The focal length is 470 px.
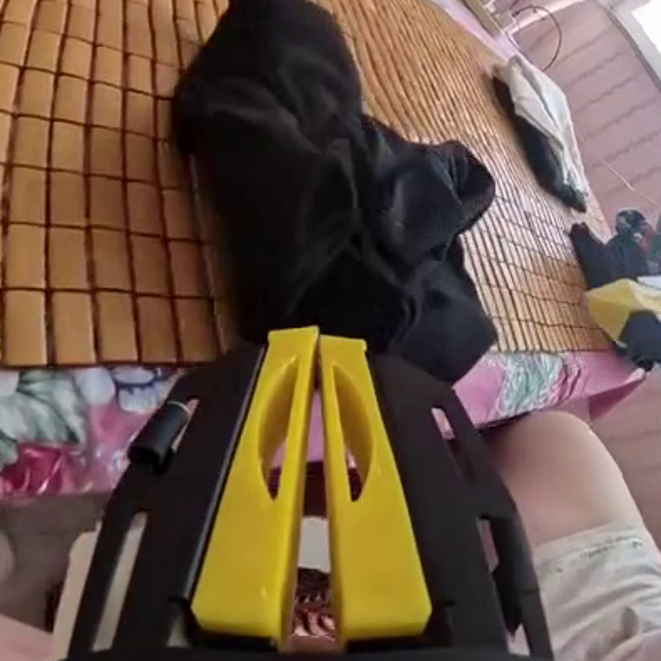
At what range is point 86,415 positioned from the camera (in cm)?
22.4

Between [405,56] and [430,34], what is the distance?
0.226 metres

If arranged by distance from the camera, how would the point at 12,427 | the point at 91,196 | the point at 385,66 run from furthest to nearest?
1. the point at 385,66
2. the point at 91,196
3. the point at 12,427

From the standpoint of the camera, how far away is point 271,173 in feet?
0.838

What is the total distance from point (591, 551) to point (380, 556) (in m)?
0.398

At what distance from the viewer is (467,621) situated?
0.058 meters

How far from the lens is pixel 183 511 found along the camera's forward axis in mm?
73

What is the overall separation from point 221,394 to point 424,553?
5.2 centimetres

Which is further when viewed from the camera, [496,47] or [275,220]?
[496,47]

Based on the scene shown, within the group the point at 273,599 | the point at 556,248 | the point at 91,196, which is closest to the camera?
the point at 273,599

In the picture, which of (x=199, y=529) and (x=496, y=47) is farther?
(x=496, y=47)

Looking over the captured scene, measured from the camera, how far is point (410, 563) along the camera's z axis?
2.65 inches

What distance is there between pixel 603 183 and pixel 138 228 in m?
1.978

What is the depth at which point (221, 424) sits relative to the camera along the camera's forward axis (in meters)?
0.090

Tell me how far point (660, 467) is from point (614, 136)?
1.329 metres

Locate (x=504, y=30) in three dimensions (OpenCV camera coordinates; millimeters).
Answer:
(525, -901, 1206)

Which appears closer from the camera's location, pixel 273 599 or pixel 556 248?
pixel 273 599

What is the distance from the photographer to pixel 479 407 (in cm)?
47.4

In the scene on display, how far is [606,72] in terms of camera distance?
165.8 cm

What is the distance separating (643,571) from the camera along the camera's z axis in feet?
1.094

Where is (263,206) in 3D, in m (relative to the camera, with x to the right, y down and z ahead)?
(-0.038, -0.069, 0.260)

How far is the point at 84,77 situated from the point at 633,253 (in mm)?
935

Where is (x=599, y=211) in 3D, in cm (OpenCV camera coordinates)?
(75.4, -33.2, 117.9)
